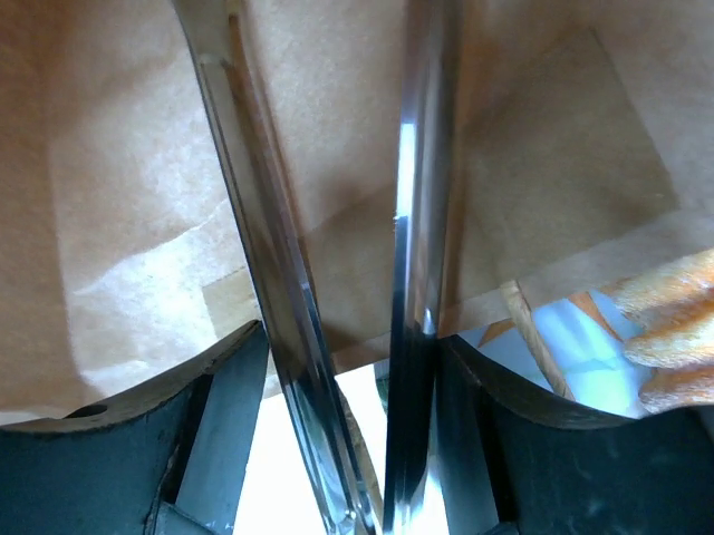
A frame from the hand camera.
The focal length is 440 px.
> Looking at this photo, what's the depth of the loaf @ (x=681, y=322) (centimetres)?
10.8 centimetres
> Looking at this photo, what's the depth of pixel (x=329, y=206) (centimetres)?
14.7 centimetres
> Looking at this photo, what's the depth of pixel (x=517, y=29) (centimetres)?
11.6 centimetres
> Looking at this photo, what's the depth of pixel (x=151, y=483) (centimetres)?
6.9 centimetres
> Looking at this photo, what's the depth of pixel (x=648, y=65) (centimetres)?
10.2 centimetres
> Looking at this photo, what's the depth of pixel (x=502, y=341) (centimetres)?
13.4 centimetres
